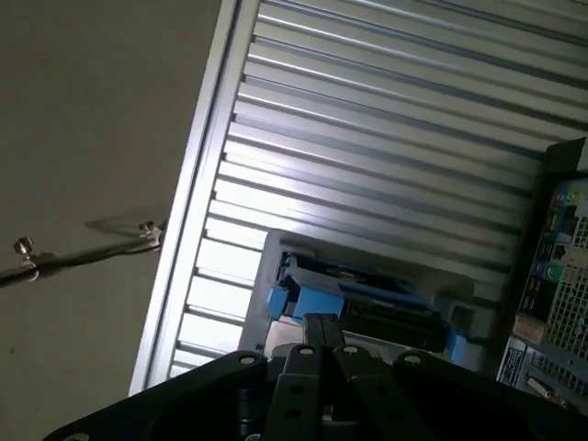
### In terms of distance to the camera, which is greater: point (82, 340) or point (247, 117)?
Point (82, 340).

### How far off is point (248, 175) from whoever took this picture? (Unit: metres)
0.363 meters.

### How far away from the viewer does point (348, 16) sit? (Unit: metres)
0.356 meters.

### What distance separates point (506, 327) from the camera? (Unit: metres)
0.358 meters.

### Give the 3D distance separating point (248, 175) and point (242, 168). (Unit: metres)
0.010 meters.

